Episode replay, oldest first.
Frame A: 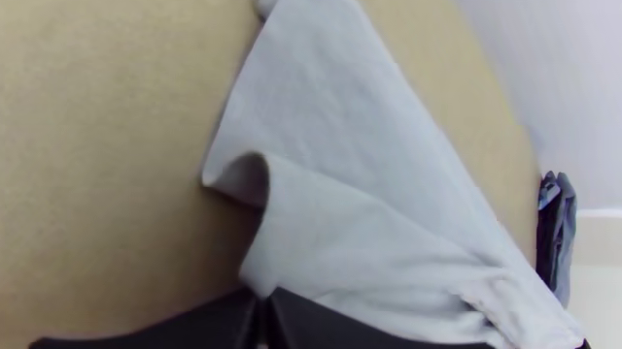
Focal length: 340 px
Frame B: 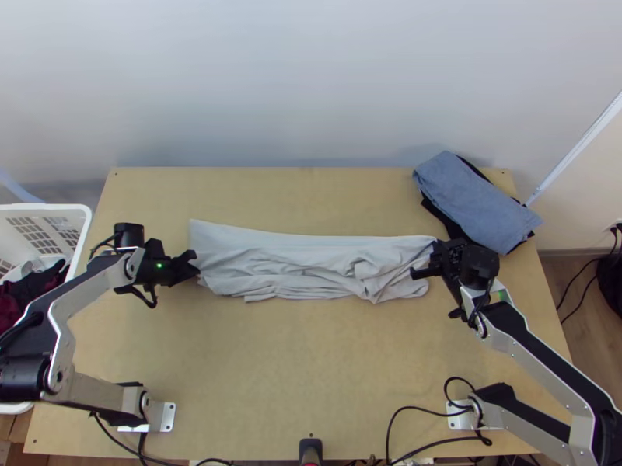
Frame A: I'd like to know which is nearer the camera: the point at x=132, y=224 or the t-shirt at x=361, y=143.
the point at x=132, y=224
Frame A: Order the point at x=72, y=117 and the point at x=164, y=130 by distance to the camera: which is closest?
the point at x=72, y=117
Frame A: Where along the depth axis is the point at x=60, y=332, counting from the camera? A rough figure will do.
7 centimeters
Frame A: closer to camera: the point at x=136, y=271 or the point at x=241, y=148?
the point at x=136, y=271
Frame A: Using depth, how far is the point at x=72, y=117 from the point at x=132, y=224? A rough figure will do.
4 centimeters
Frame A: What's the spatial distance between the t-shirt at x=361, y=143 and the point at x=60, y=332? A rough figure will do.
15 centimeters
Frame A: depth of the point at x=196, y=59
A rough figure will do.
12 centimeters
